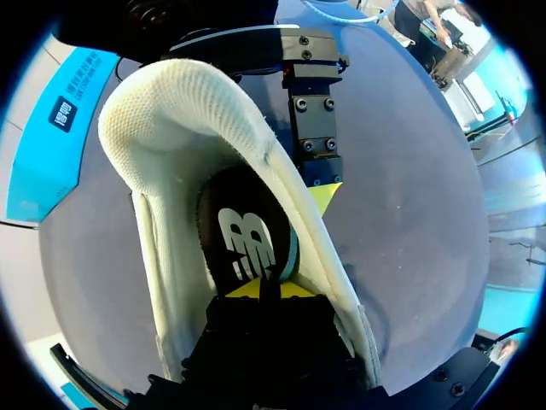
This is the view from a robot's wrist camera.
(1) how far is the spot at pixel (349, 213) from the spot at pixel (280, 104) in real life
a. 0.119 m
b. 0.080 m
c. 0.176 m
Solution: a
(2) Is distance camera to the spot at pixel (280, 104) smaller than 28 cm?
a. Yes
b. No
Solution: a
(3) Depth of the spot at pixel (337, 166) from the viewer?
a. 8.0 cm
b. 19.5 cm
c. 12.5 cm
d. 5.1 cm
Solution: a
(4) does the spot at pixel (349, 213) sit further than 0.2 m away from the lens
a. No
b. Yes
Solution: a
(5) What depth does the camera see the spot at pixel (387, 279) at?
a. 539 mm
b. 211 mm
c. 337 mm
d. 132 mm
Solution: d
